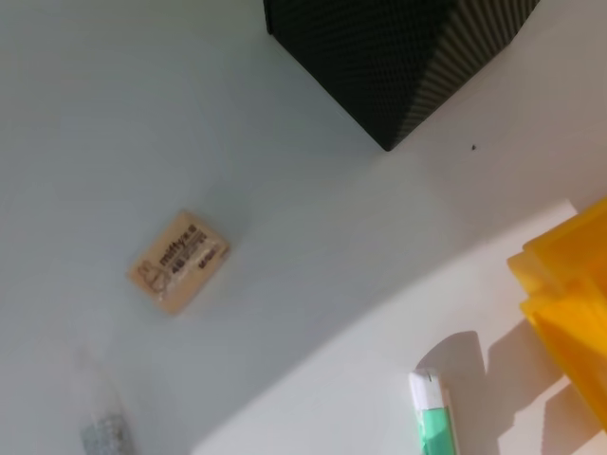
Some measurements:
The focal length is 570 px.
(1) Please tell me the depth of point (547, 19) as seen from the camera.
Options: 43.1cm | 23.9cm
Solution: 23.9cm
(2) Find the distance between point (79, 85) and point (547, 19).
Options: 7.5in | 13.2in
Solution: 7.5in
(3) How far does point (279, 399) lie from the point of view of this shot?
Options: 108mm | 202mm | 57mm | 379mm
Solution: 202mm
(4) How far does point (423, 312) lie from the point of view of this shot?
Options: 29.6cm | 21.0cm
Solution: 21.0cm
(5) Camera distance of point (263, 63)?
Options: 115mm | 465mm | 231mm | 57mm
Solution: 231mm
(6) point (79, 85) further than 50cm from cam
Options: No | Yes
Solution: No
